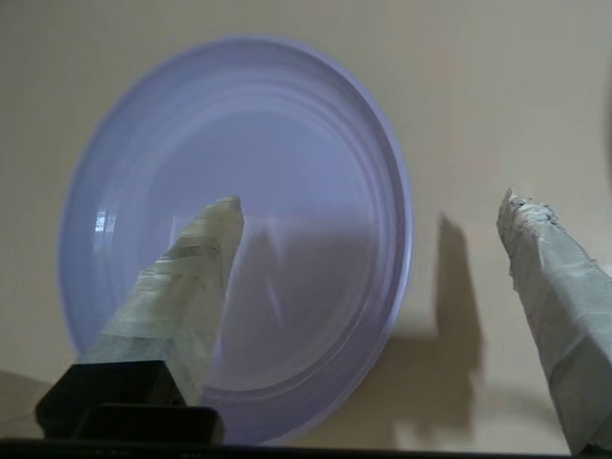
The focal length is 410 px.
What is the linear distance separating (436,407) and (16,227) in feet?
0.95

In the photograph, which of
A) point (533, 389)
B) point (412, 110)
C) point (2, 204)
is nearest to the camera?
point (533, 389)

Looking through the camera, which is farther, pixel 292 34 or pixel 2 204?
pixel 2 204

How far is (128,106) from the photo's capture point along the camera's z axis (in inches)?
10.46

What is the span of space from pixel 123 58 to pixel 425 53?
0.20 meters

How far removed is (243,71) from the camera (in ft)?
0.77

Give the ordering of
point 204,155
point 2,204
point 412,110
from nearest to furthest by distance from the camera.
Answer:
point 412,110
point 204,155
point 2,204

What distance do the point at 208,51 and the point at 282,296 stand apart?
150mm

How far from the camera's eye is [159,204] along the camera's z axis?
247 millimetres

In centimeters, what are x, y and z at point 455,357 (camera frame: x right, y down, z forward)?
(6.4, 5.4, 16.9)

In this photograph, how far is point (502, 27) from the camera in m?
0.18

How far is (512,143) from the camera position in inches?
6.70

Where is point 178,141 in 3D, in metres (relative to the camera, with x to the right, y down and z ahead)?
(-0.073, -0.052, 0.248)

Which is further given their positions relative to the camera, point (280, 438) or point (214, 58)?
point (214, 58)

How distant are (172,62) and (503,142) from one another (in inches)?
7.73

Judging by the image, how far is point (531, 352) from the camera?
0.515 feet

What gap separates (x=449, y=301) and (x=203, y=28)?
8.27 inches

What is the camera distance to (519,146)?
6.65 inches

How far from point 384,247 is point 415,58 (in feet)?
0.30

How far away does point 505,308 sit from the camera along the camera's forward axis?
0.536ft

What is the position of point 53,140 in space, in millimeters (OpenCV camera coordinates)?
(-169, -60, 291)

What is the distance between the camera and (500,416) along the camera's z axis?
159 mm

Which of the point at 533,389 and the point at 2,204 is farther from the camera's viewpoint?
the point at 2,204
